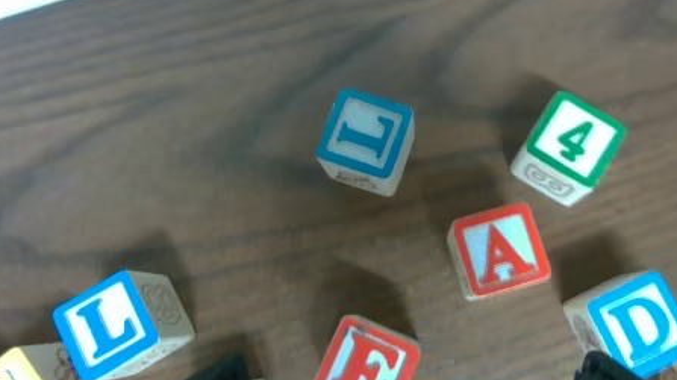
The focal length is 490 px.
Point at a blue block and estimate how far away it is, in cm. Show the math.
Position in the image: (105, 321)
Opposite edges: (66, 348), (146, 307)
Span in pixels = sqrt((146 - 66)^2 + (348 - 307)^2) = 90 px
Actual span: about 3.0 cm
Depth = focal length * actual span / span in pixels = 490 * 3.0 / 90 = 16.3 cm
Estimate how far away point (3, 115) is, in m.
0.22
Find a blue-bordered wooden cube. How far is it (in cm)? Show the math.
Position in the image: (626, 317)
Opposite edges: (609, 282), (654, 372)
Span in pixels = sqrt((654 - 609)^2 + (372 - 282)^2) = 101 px
Actual span: about 3.4 cm
Depth = focal length * actual span / span in pixels = 490 * 3.4 / 101 = 16.5 cm
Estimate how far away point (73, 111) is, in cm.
22.3
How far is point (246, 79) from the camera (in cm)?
22.5
